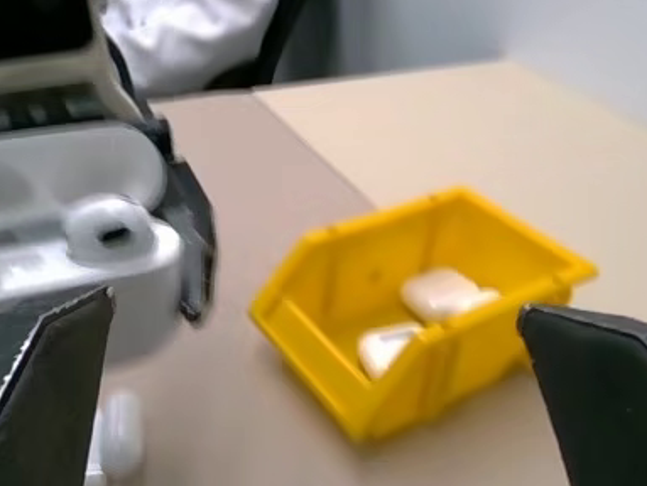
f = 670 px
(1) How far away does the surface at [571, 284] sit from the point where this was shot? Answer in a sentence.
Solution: The surface at [571, 284] has a depth from the camera of 38.6 cm.
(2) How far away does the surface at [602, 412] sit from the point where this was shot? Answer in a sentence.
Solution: The surface at [602, 412] has a depth from the camera of 8.3 cm.
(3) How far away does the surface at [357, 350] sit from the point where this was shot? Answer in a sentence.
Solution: The surface at [357, 350] has a depth from the camera of 41.3 cm.
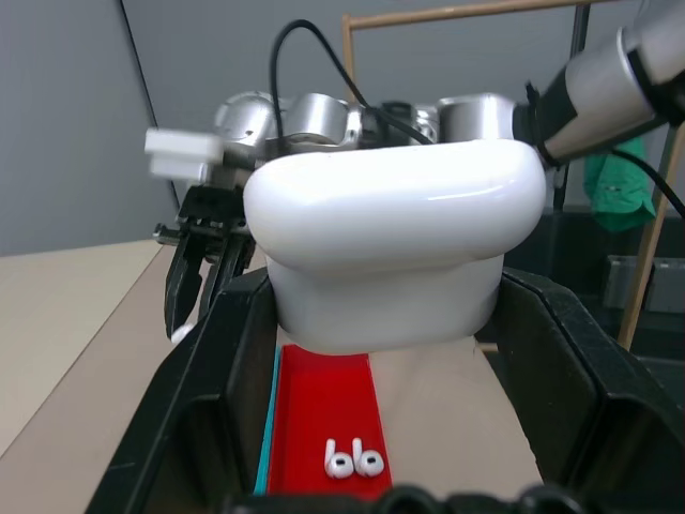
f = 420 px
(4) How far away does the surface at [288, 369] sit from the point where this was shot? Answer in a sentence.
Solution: The surface at [288, 369] has a depth from the camera of 34.4 cm.
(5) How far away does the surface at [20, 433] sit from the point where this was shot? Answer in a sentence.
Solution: The surface at [20, 433] has a depth from the camera of 32.7 cm.
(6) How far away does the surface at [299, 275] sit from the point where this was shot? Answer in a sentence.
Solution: The surface at [299, 275] has a depth from the camera of 8.4 cm.
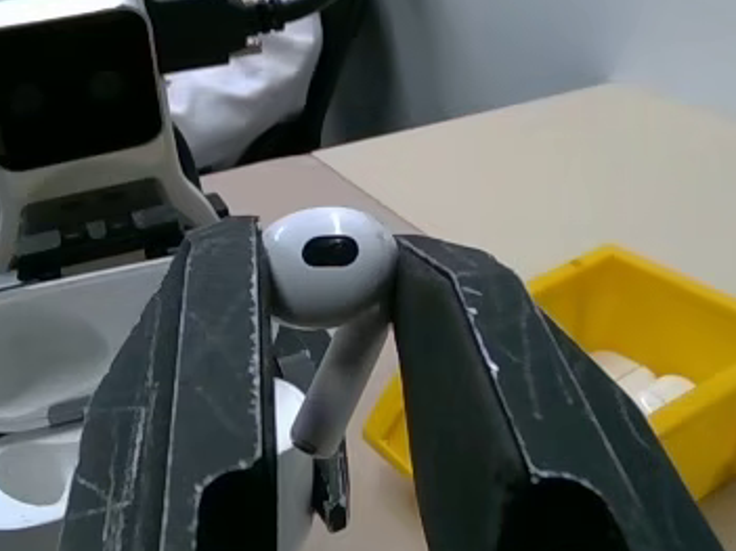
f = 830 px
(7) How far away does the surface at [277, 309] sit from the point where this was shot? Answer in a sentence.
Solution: The surface at [277, 309] has a depth from the camera of 9.4 cm.
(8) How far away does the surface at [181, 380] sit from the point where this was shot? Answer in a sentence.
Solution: The surface at [181, 380] has a depth from the camera of 6.5 cm.
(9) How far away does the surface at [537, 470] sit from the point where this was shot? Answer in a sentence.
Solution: The surface at [537, 470] has a depth from the camera of 6.4 cm.
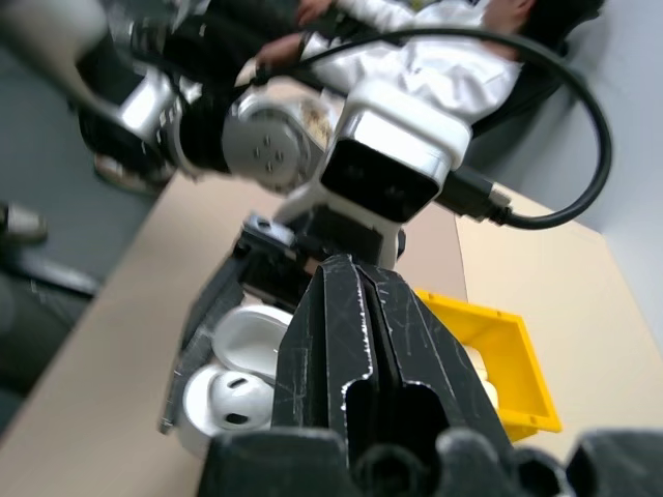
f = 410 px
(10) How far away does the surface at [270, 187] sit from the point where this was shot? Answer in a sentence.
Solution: The surface at [270, 187] has a depth from the camera of 29.2 cm.
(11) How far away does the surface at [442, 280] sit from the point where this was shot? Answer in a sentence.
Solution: The surface at [442, 280] has a depth from the camera of 53.5 cm.
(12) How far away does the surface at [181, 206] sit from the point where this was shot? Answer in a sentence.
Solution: The surface at [181, 206] has a depth from the camera of 42.7 cm.
